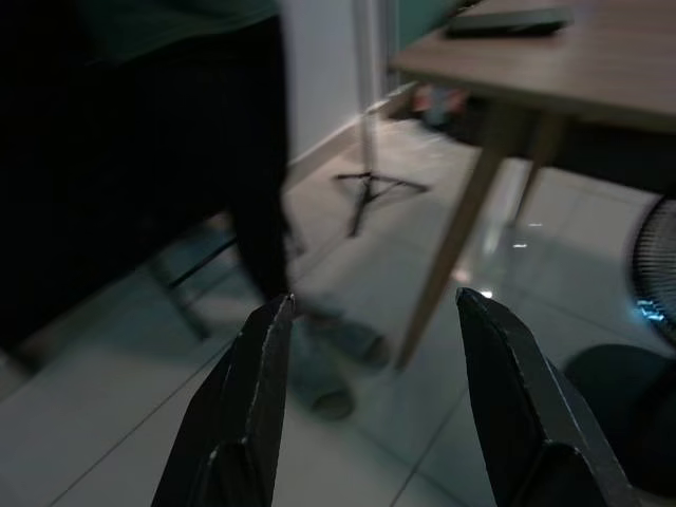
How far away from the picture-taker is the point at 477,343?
91 millimetres

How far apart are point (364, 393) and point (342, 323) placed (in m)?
0.186

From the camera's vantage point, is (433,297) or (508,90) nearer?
(508,90)

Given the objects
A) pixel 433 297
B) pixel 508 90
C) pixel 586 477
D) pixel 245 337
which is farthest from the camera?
pixel 433 297

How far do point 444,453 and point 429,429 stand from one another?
0.053 meters

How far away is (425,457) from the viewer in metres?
0.838

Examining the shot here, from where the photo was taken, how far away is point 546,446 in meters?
0.065

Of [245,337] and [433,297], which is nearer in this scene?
[245,337]

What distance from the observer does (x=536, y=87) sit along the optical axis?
46.7 centimetres

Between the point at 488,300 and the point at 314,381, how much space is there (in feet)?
2.861

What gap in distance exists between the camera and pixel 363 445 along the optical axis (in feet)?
2.830

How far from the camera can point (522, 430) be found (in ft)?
0.234

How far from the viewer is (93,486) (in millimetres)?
833

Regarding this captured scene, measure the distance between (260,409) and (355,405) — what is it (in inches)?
35.46

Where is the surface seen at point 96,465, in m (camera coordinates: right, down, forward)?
(-0.494, 0.428, 0.861)

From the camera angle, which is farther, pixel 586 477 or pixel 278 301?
pixel 278 301

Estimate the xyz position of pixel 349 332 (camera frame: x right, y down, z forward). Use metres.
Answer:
(0.017, 0.191, 1.035)

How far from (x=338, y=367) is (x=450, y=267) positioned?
0.400 m

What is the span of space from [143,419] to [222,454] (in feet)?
3.294

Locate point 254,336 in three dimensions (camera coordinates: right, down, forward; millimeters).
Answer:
(-18, 17, 88)

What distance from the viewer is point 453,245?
27.87 inches

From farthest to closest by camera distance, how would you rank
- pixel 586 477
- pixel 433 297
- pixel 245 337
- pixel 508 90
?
1. pixel 433 297
2. pixel 508 90
3. pixel 245 337
4. pixel 586 477

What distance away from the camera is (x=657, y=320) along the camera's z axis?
2.028ft
